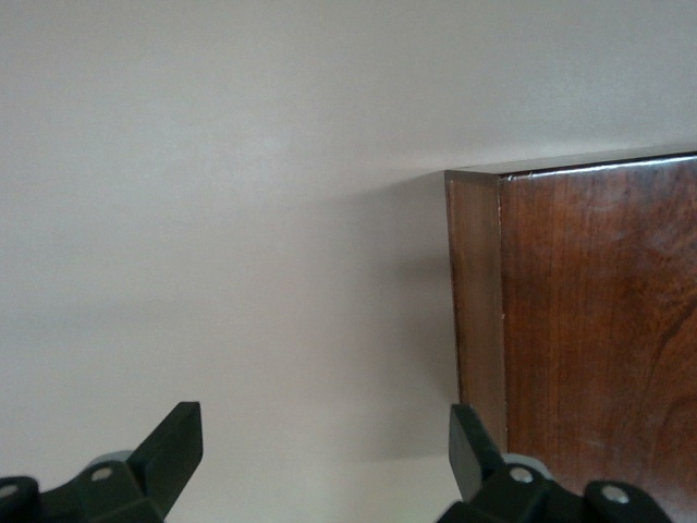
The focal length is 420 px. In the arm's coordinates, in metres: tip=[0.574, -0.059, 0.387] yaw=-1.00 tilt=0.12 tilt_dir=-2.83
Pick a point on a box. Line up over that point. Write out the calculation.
Box: at (588, 328)
Where the gripper would land: (352, 253)
Error right in the image ≈ 0.198 m
Error up in the image ≈ -0.030 m
Image right, in the arm's axes = (cos(yaw), sin(yaw)) = (cos(-1.00), sin(-1.00)) = (0.540, -0.841)
Image up, in the arm's axes = (-sin(yaw), cos(yaw)) = (0.841, 0.540)
Move = error right · image right + error up · image up = 0.198 · (0.540, -0.841) + (-0.030) · (0.841, 0.540) = (0.082, -0.183) m
New position = tip + move = (0.574, -0.059) + (0.082, -0.183) = (0.656, -0.242) m
Length of the move = √(0.082² + (-0.183)²) = 0.201 m
Lined up already (within 0.02 m)? 0.201 ≥ 0.02, so no
